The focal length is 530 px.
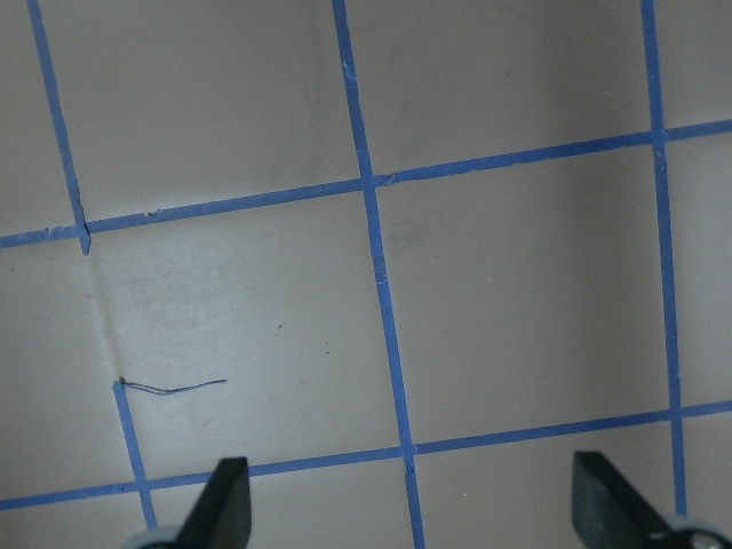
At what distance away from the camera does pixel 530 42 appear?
0.421 meters

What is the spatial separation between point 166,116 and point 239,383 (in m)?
0.236

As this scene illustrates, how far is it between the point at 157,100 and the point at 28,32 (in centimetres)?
11.6

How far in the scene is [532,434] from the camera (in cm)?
47.4

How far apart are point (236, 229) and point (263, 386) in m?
0.141

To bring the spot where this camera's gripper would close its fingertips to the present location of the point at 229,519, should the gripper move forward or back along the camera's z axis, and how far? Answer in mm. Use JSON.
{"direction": "back", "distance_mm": 35}

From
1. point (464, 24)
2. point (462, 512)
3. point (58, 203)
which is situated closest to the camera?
point (464, 24)

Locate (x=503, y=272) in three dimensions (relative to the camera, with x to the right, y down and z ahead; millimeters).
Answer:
(112, 2, 451)

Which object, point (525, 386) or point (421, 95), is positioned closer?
point (421, 95)

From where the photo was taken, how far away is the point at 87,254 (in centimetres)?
45.3

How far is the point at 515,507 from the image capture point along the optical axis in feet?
1.594

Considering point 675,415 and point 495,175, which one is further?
point 675,415

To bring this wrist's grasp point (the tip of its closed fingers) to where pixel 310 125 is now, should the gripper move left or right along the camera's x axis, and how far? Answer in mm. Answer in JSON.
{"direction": "left", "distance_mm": 62}

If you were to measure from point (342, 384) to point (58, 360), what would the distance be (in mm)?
253

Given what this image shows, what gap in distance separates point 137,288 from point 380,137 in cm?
24.5

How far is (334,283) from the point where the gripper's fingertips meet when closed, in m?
0.302

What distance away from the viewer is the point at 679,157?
1.421ft

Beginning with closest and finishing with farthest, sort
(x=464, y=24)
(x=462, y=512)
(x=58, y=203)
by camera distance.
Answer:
1. (x=464, y=24)
2. (x=58, y=203)
3. (x=462, y=512)

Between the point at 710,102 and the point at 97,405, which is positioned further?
the point at 97,405

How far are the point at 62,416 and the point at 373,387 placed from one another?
0.930 feet

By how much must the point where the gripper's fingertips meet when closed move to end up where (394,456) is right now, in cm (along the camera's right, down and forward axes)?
(0.8, 10.9, 32.0)

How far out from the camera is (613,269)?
44.9cm

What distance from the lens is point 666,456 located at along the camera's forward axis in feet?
1.561

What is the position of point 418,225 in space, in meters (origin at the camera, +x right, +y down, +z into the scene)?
(0.038, -0.038, 0.446)

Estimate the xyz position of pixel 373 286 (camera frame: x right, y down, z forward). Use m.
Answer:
(0.000, 0.013, 0.454)

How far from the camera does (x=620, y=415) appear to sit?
470 mm

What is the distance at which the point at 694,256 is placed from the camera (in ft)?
1.463
